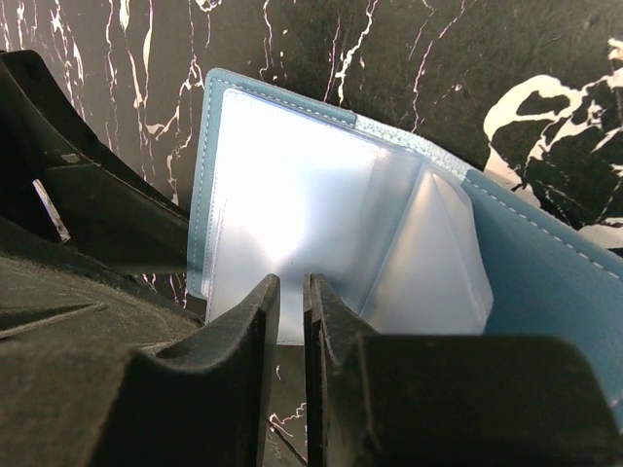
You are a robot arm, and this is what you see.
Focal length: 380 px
Q1. Please determine how far apart the surface at <398, 291> and the surface at <68, 58> are.
A1. 0.298 m

Q2. Find the distance between the surface at <587, 410> and the camera.
A2. 0.031 m

Q3. How far off is the surface at <444, 187> from whoever took this picture?
A3. 0.110 m

Q4. Which object, the surface at <68, 58> or the surface at <401, 91>, has more distance to the camera?
A4. the surface at <68, 58>

Q5. Under 0.04 m from the camera, the surface at <253, 422>? Write 1 for yes and 0 for no.
A5. 0

Q6. Distance of the surface at <227, 362> from the lens?
A6. 0.063 m

